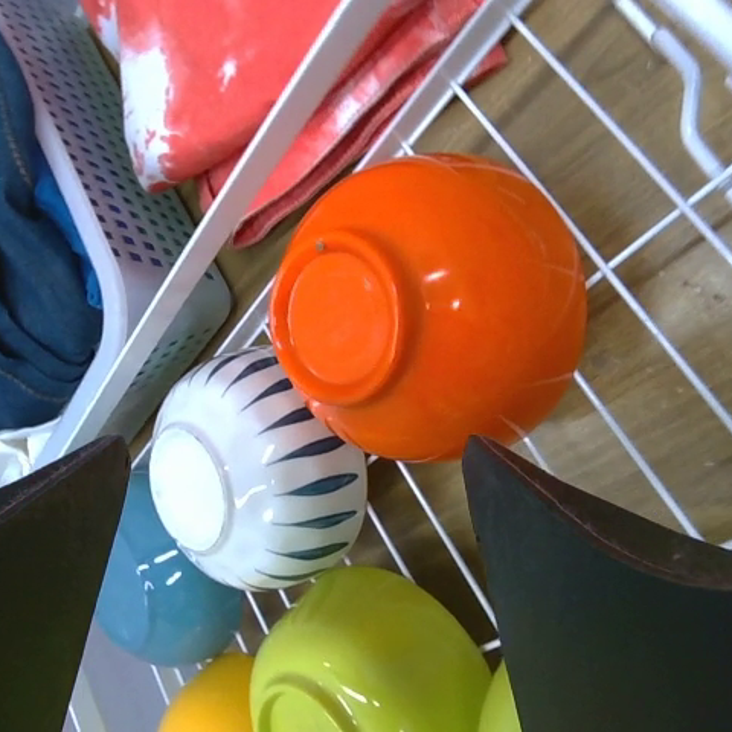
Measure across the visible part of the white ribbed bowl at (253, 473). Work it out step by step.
Real size ≈ 10.1 cm
Edge pixels: (173, 388), (328, 566)
Size in the image = sqrt((328 - 173)^2 + (566 - 388)^2) = 236 px
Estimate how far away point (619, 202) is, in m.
0.22
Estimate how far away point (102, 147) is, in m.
0.33
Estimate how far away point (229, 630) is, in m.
0.32
